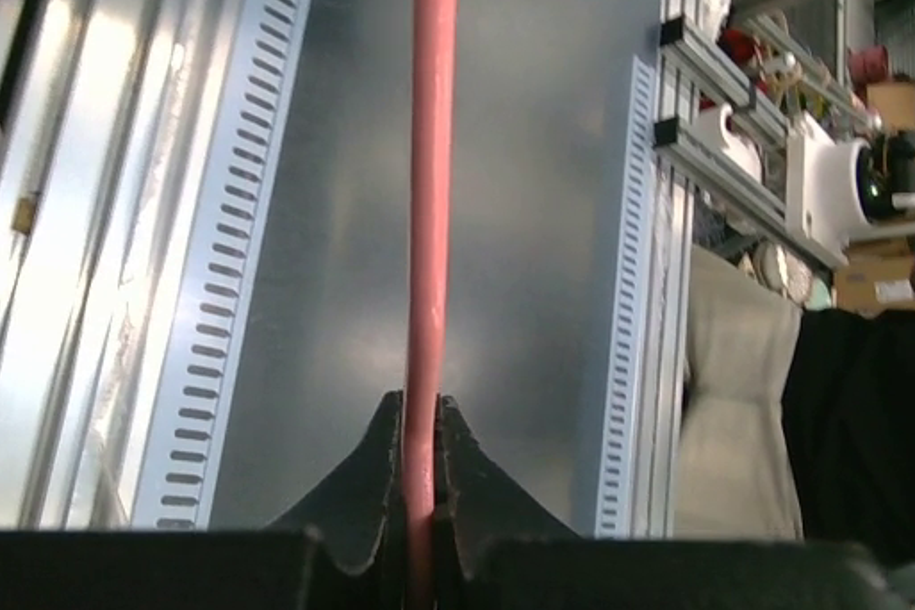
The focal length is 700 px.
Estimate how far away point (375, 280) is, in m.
0.437
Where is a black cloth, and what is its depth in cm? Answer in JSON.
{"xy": [892, 407], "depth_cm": 87.3}
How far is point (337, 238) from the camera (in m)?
0.420
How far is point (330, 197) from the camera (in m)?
0.418
